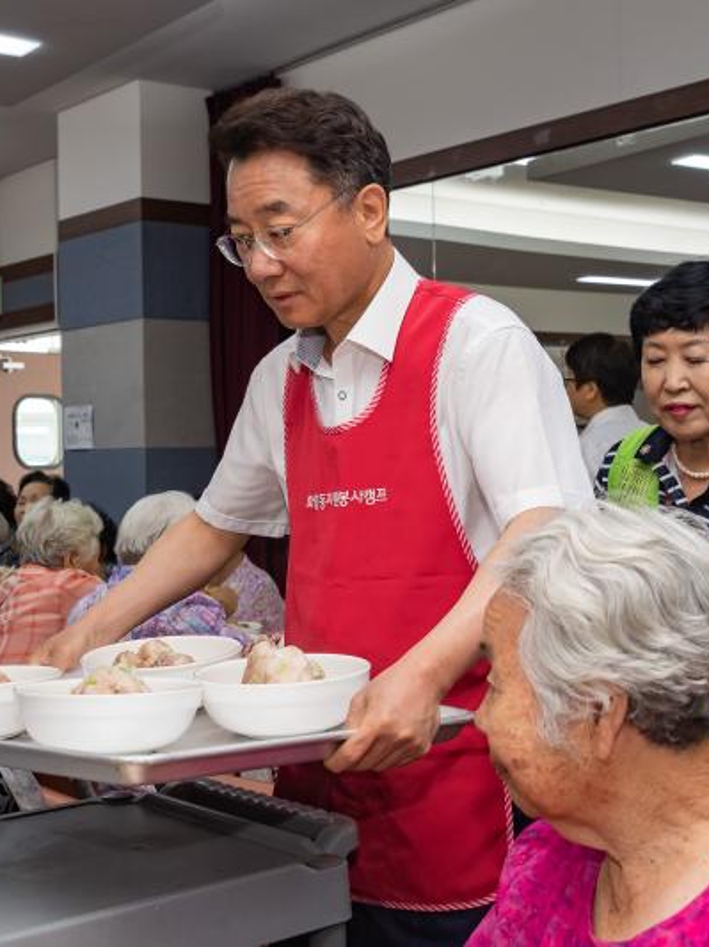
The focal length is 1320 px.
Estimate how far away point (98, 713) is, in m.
1.17
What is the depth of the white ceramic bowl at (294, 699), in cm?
123.2
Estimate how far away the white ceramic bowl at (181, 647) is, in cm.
167.5
